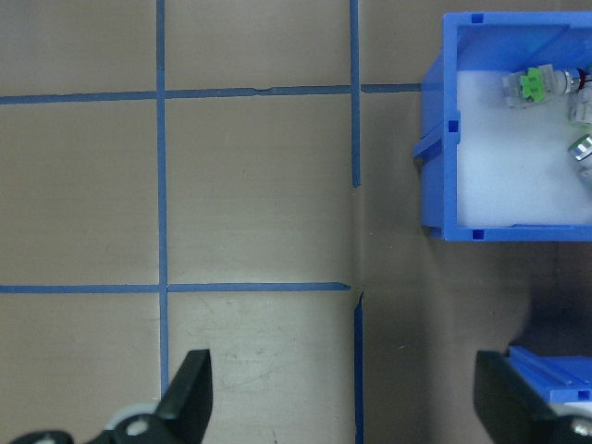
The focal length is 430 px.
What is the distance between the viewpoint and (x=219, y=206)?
533mm

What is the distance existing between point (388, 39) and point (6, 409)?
673mm

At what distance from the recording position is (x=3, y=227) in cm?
54.8

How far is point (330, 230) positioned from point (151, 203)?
228 mm

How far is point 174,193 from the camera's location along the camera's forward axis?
53.7cm

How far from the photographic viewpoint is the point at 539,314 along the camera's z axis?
51.2 centimetres

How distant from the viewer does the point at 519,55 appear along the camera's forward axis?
0.453 m

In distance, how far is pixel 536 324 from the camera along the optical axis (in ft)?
1.680

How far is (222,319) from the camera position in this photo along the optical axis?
53.2 centimetres

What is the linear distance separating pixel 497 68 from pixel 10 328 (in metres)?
0.677

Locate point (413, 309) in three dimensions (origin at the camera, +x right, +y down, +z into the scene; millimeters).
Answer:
(137, 106, 520)

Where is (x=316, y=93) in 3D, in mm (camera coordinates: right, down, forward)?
(21, -159, 528)

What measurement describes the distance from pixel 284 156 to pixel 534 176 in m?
0.291

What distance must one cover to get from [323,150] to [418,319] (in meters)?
0.237

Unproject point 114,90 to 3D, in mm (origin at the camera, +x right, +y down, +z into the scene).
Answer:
(-235, -167, 541)

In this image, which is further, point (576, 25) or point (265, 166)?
point (265, 166)

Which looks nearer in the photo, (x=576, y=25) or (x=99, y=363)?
(x=576, y=25)

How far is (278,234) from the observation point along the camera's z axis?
1.737 ft

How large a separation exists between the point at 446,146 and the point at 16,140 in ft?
1.715

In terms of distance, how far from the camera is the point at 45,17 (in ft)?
1.793

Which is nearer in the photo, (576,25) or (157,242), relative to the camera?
(576,25)
